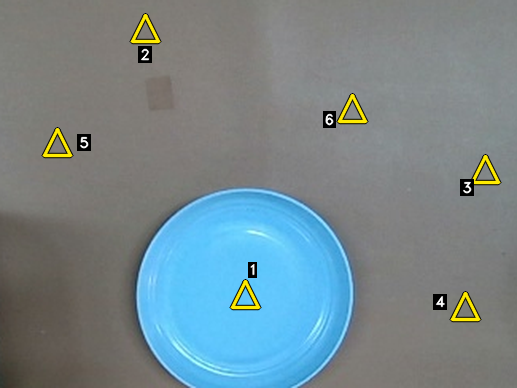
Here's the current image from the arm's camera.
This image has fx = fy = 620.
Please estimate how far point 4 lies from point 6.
0.218 meters
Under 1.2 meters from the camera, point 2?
yep
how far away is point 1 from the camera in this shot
0.580 meters
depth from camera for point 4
0.614 meters
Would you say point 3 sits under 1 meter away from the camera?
yep
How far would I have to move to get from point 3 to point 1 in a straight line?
0.254 meters
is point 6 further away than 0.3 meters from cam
yep
